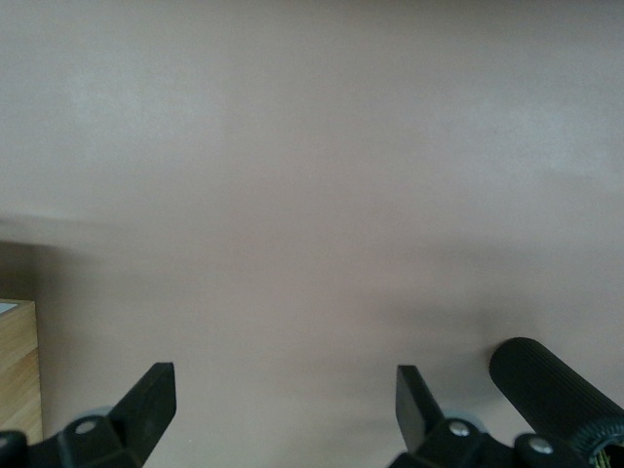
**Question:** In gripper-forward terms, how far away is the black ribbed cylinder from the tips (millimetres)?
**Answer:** 265 millimeters

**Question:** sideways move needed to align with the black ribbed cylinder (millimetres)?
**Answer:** Right by 307 millimeters

